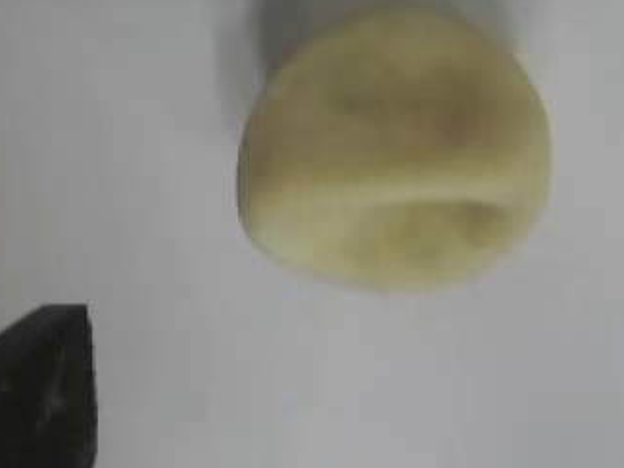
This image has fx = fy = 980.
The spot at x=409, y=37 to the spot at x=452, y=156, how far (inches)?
1.3in.
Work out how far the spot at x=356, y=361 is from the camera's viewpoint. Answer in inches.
10.4in.
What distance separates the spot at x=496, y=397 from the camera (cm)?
26.0cm.
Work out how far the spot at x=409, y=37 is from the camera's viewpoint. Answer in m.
0.209m.
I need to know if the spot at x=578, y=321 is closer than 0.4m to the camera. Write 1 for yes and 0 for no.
1
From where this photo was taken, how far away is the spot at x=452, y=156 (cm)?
19.0cm.
